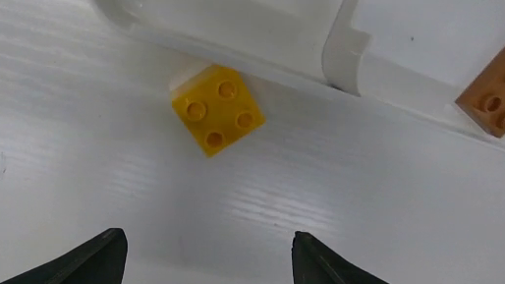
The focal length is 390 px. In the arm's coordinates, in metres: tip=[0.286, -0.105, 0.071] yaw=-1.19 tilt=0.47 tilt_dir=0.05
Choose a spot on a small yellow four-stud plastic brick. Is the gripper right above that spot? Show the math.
Small yellow four-stud plastic brick: pixel (215, 106)
Where the gripper would land: (189, 179)
Offset right in the picture ≈ 0.010 m
Offset up in the picture ≈ 0.042 m
Picture right, in the arm's axes = (cos(yaw), sin(yaw)) = (cos(-1.19), sin(-1.19)) = (0.372, -0.928)
Picture up, in the arm's axes = (-sin(yaw), cos(yaw)) = (0.928, 0.372)
Move = offset right × picture right + offset up × picture up = 0.010 × (0.372, -0.928) + 0.042 × (0.928, 0.372) = (0.043, 0.006) m
Target = tip + move = (0.286, -0.105) + (0.043, 0.006) = (0.329, -0.099) m
Distance to move = √(0.043² + 0.006²) = 0.043 m
Lined up (within 0.02 m)? 0.043 ≥ 0.02, so no
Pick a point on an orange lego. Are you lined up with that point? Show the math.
Orange lego: pixel (497, 99)
Where the gripper would land: (189, 179)
Offset right in the picture ≈ 0.152 m
Offset up in the picture ≈ 0.041 m
Picture right, in the arm's axes = (cos(yaw), sin(yaw)) = (cos(-1.19), sin(-1.19)) = (0.372, -0.928)
Picture up, in the arm's axes = (-sin(yaw), cos(yaw)) = (0.928, 0.372)
Move = offset right × picture right + offset up × picture up = 0.152 × (0.372, -0.928) + 0.041 × (0.928, 0.372) = (0.095, -0.126) m
Target = tip + move = (0.286, -0.105) + (0.095, -0.126) = (0.381, -0.231) m
Distance to move = √(0.095² + (-0.126)²) = 0.158 m
Lined up (within 0.02 m)? 0.158 ≥ 0.02, so no
